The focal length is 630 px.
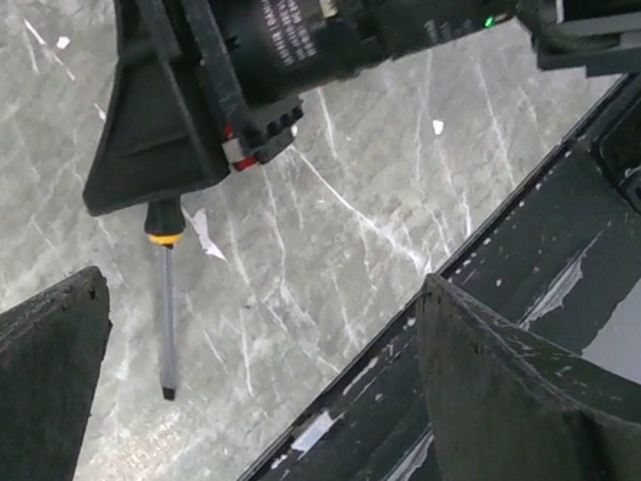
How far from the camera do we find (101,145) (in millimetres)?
275

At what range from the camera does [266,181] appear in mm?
379

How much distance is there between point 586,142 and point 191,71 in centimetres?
34.3

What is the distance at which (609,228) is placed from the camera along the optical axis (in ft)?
1.57

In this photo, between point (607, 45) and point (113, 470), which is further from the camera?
point (113, 470)

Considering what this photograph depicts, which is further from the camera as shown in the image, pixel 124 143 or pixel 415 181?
pixel 415 181

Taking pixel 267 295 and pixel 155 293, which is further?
pixel 267 295

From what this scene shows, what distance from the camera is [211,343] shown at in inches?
14.30

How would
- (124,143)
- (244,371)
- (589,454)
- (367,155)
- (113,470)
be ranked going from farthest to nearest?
(367,155) → (244,371) → (113,470) → (124,143) → (589,454)

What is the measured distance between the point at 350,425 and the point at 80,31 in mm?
285

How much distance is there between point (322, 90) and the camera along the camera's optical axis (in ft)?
1.29

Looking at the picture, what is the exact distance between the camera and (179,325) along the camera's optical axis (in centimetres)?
35.7

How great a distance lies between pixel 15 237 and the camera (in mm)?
323

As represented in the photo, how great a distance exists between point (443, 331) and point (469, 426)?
22 mm

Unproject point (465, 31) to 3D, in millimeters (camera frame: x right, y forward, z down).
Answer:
(54, 232, -78)

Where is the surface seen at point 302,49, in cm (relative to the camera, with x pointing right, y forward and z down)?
(-0.7, 23.9, -7.4)

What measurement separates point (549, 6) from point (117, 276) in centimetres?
25.3

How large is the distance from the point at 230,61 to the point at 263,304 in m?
0.17

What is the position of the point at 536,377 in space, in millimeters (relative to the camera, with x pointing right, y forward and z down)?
(29, 87, 18)

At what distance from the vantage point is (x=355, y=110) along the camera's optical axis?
40.4 centimetres

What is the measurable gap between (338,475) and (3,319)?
1.055ft

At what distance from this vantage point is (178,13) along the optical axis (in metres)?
0.24

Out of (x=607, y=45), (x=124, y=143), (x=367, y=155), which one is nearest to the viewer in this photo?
(x=607, y=45)
